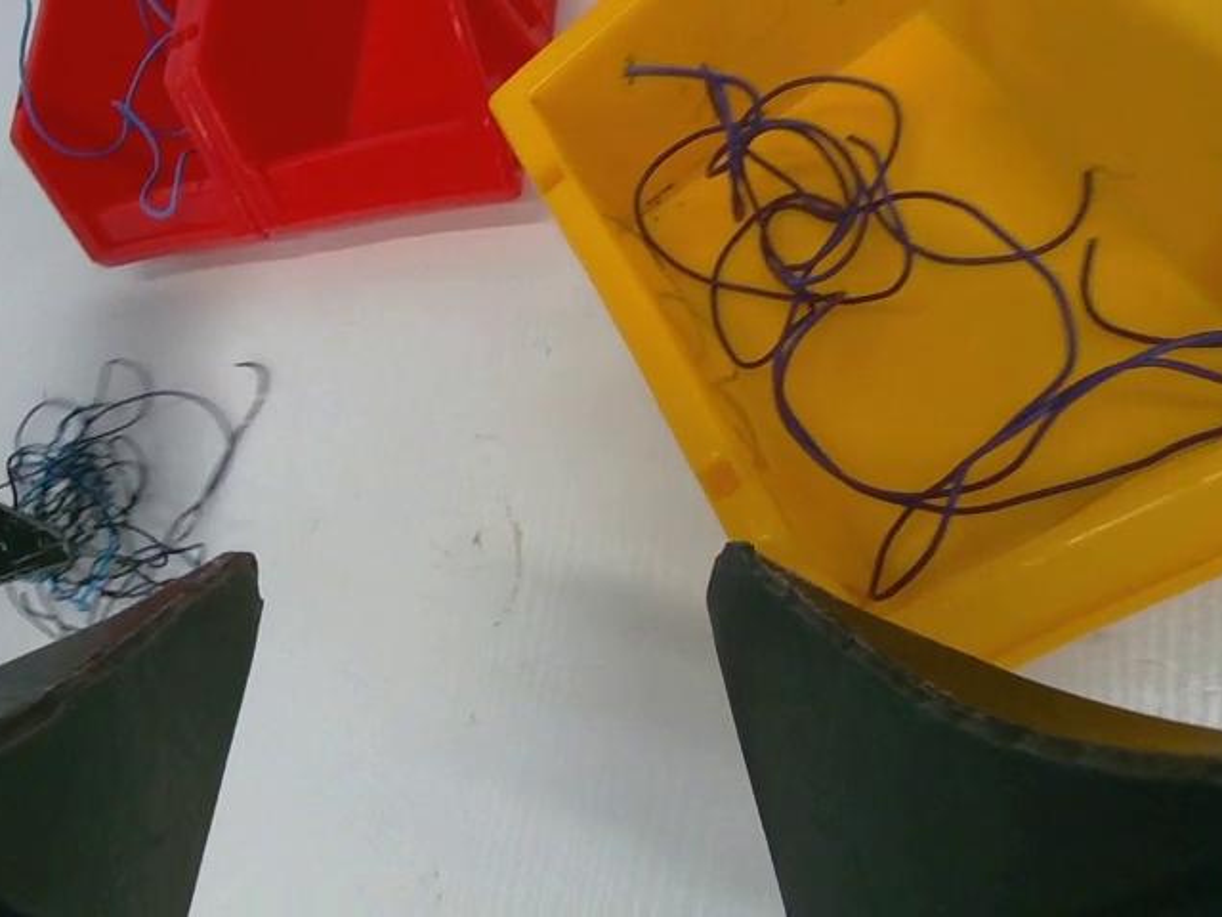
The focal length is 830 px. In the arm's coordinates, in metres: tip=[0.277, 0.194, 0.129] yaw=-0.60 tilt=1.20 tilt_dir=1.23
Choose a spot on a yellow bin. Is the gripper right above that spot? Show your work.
Yellow bin: pixel (1140, 90)
Spot straight below the gripper: (700, 603)
Offset right in the picture ≈ 0.113 m
Offset up in the picture ≈ 0.095 m
Picture right, in the arm's axes = (cos(yaw), sin(yaw)) = (cos(-0.60), sin(-0.60)) = (0.825, -0.565)
Picture up, in the arm's axes = (-sin(yaw), cos(yaw)) = (0.565, 0.825)
Move = offset right * picture right + offset up * picture up = 0.113 * (0.825, -0.565) + 0.095 * (0.565, 0.825) = (0.147, 0.015) m
New position = tip + move = (0.277, 0.194) + (0.147, 0.015) = (0.424, 0.209) m
Length of the move = sqrt(0.147^2 + 0.015^2) = 0.148 m
Lined up (within 0.02 m)? 0.148 >= 0.02, so no
